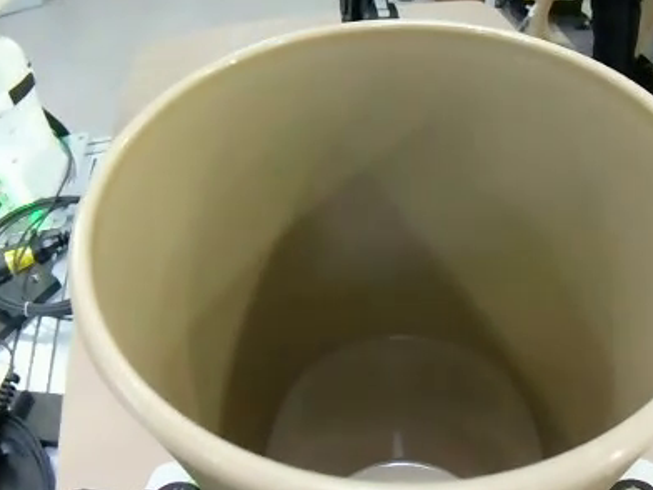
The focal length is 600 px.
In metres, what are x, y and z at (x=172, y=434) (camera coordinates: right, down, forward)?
(-0.017, 0.020, 0.062)

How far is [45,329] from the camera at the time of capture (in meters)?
0.689

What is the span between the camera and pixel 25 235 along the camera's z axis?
0.773 metres

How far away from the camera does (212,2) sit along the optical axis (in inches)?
121.15

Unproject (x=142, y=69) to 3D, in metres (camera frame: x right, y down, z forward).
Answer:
(-0.273, -0.252, 0.833)

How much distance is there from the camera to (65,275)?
0.742 m

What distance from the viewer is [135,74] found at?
82.3cm

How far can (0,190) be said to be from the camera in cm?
79.0

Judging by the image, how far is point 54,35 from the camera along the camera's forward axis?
2.999 m

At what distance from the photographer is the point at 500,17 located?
86.7 centimetres

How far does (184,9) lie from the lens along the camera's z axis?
304.9 cm

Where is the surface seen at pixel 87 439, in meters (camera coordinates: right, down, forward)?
(-0.188, 0.149, 0.430)
